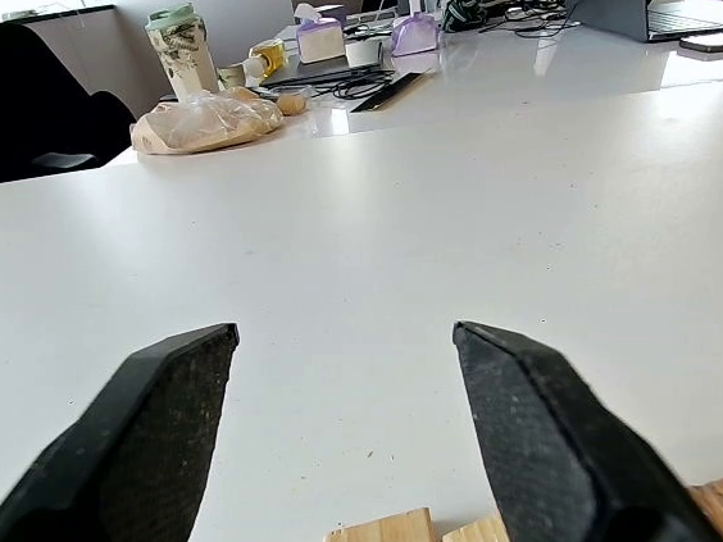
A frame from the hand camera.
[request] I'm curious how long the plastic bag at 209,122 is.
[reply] Approx. 23.6 cm
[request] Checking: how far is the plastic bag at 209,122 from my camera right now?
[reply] Approx. 57.4 cm
